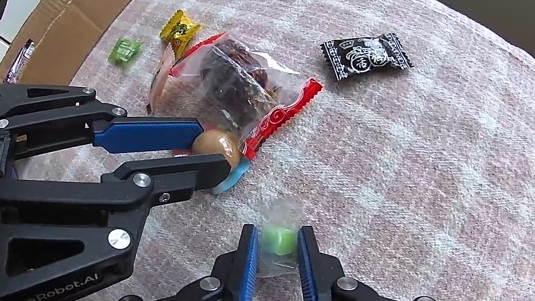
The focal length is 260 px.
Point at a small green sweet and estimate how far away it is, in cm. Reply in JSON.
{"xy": [278, 240], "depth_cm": 12.0}
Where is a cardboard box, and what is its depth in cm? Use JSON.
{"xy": [81, 5], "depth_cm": 16.7}
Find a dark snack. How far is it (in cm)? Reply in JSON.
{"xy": [357, 55], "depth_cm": 13.4}
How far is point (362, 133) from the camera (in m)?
0.134
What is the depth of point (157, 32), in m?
0.189
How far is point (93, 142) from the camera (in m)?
0.103
